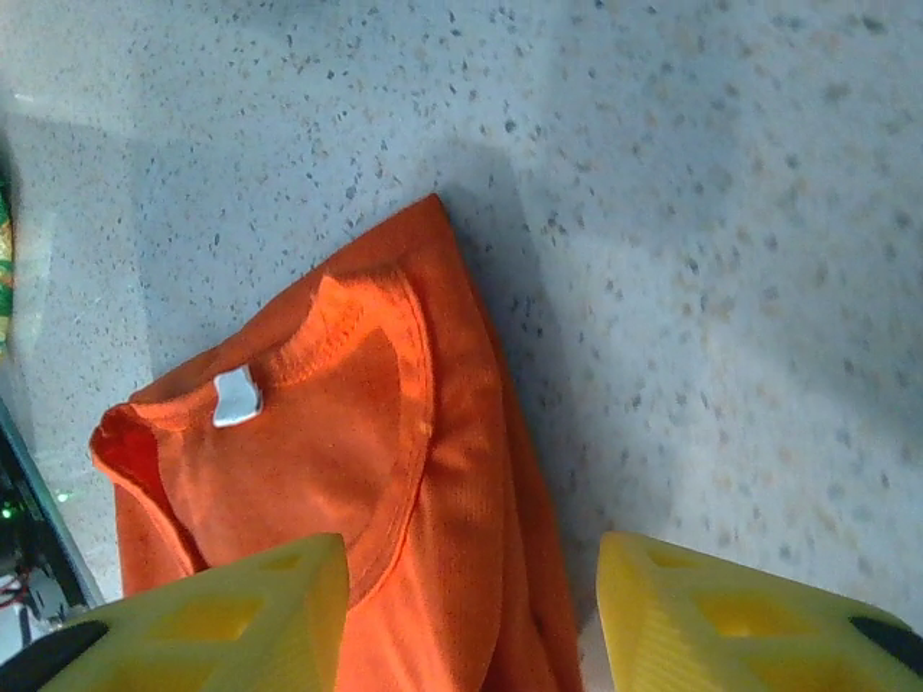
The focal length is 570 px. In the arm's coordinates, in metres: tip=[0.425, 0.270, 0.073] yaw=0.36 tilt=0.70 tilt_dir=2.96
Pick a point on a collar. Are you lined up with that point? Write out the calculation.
Collar: pixel (414, 418)
Where the gripper would land if lowered straight down: (612, 465)
Gap right in the image: about -0.036 m
Gap up in the image: about 0.015 m
Image right, in the arm's axes = (cos(yaw), sin(yaw)) = (cos(0.36), sin(0.36)) = (0.936, 0.352)
Image up, in the arm's axes = (-sin(yaw), cos(yaw)) = (-0.352, 0.936)
Move = gap right * image right + gap up * image up = -0.036 * (0.936, 0.352) + 0.015 * (-0.352, 0.936) = (-0.039, 0.001) m
Target = tip + move = (0.425, 0.270) + (-0.039, 0.001) = (0.386, 0.271) m
Length of the move = sqrt((-0.039)^2 + 0.001^2) = 0.039 m
Lined up (within 0.02 m)? 0.039 >= 0.02, so no
